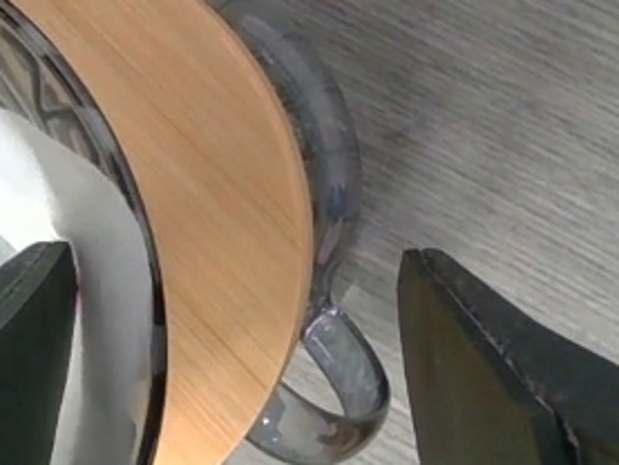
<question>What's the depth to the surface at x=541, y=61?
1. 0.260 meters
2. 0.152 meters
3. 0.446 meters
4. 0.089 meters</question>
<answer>1.</answer>
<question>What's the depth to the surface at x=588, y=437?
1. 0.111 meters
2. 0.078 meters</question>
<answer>2.</answer>
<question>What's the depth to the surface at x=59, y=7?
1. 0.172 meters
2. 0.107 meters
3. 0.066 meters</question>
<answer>1.</answer>
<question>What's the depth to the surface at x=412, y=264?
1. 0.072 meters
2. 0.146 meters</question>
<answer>2.</answer>
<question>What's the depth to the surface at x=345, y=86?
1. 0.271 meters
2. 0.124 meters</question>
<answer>1.</answer>
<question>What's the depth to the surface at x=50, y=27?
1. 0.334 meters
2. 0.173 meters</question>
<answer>2.</answer>
